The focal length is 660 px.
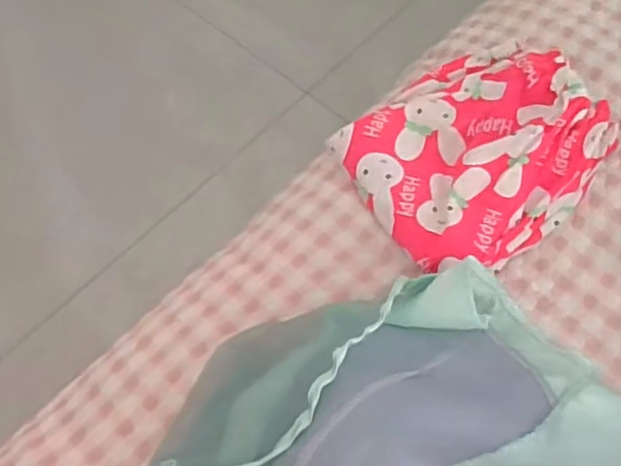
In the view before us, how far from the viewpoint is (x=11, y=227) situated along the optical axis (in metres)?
1.159

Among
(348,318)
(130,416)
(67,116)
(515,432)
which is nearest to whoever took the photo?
(515,432)

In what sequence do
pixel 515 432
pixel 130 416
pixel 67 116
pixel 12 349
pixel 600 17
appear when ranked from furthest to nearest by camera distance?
pixel 67 116
pixel 12 349
pixel 600 17
pixel 130 416
pixel 515 432

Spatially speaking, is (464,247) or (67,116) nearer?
(464,247)

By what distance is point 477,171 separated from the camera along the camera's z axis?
511 millimetres

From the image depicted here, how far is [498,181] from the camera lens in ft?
1.662

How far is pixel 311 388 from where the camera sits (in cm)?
39.5

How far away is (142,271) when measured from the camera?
1108 mm

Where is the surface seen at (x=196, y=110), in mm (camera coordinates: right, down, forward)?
(-190, -215, 1235)

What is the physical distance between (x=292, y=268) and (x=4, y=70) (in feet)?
3.267

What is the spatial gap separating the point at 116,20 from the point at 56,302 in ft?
1.890

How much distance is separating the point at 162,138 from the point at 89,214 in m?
0.178

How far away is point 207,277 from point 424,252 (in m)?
0.187

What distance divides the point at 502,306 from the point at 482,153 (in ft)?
0.407

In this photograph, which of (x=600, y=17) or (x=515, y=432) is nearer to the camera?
(x=515, y=432)

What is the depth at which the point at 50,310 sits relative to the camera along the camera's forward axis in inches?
43.16

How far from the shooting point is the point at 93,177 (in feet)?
3.852

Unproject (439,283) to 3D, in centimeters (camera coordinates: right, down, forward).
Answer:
(9.1, 3.5, 45.1)

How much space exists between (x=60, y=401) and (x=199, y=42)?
0.932 meters

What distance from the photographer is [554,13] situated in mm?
622

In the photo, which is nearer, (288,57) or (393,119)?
(393,119)

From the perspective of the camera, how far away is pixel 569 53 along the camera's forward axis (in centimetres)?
58.9

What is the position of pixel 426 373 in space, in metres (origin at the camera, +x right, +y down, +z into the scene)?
(0.075, 0.089, 0.412)
